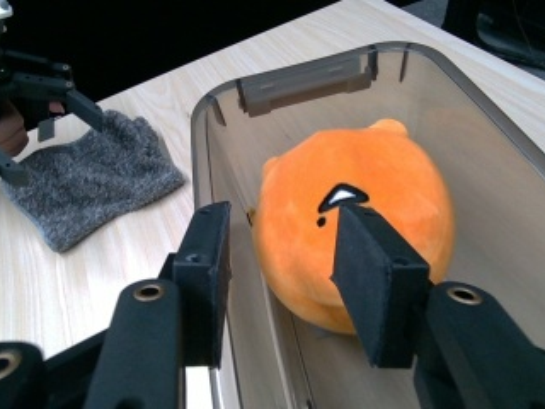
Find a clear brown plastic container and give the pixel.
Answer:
(304, 80)

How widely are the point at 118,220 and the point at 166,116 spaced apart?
0.523ft

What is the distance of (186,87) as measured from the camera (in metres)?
0.491

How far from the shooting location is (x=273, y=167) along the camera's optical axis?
0.269 meters

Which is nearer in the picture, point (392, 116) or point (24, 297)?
point (392, 116)

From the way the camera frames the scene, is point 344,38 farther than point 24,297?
Yes

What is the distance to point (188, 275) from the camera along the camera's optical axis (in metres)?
0.073

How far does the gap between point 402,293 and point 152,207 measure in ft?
1.074

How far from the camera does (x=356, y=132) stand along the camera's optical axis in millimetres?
246

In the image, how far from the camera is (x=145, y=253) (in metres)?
0.333

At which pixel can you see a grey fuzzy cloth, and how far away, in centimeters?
(91, 179), 34.7 centimeters

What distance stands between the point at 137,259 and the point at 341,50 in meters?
0.369

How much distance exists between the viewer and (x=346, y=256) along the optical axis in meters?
0.100

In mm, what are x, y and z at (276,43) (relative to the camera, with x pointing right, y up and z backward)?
(5, 229, -527)

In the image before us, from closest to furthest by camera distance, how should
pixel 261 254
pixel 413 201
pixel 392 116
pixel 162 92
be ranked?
pixel 413 201 → pixel 261 254 → pixel 392 116 → pixel 162 92

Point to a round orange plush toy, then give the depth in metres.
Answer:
[399,179], 0.210 metres

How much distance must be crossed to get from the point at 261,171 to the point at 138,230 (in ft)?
0.481

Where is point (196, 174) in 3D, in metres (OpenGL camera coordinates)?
(-0.042, 0.016, -0.202)

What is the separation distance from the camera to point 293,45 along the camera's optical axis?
0.518 metres

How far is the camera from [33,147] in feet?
1.503
